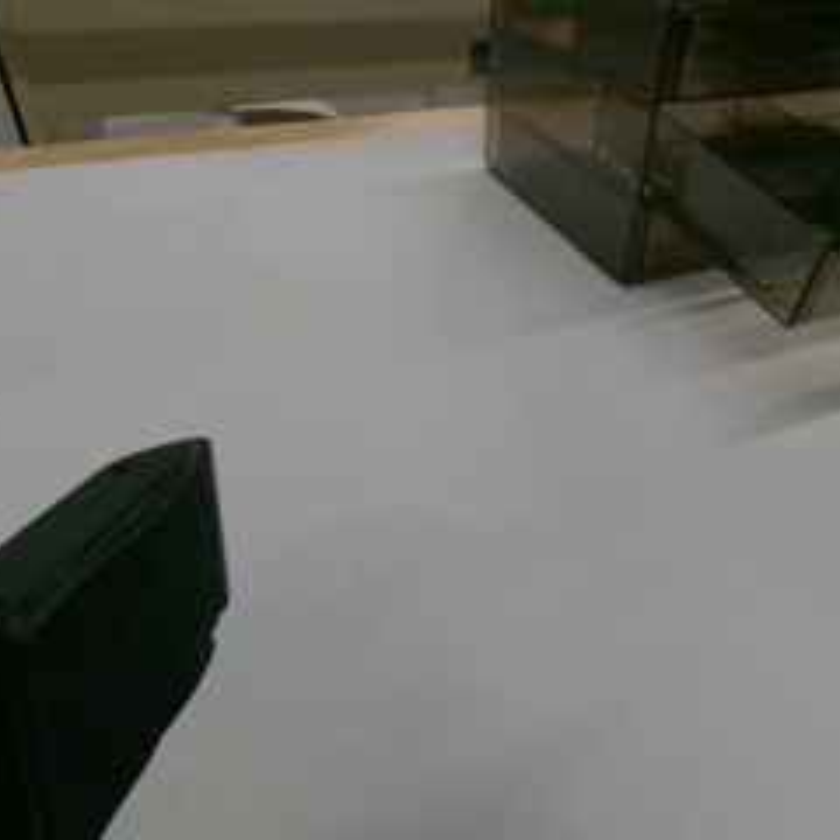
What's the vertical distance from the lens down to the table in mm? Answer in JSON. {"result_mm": 148}
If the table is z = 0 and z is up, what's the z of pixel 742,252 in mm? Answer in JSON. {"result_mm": 38}
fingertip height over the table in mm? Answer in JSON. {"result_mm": 72}
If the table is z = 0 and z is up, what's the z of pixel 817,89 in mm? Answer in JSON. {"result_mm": 71}
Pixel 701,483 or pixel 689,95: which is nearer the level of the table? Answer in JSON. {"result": "pixel 701,483"}
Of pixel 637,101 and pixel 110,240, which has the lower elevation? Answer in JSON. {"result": "pixel 110,240"}
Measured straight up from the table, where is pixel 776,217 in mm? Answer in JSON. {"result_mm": 54}
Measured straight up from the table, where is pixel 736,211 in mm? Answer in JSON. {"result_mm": 48}
